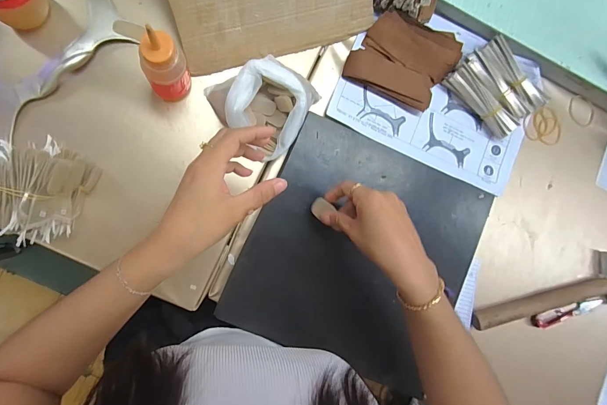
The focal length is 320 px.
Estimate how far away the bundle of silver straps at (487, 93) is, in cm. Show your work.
Opposite edges: (464, 55), (523, 123)
True size ≈ 13.4 cm
Size in the image = sqrt((523 - 464)^2 + (123 - 55)^2) = 90 px
Depth = focal length * true size / size in the image = 320 * 13.4 / 90 = 47.6 cm
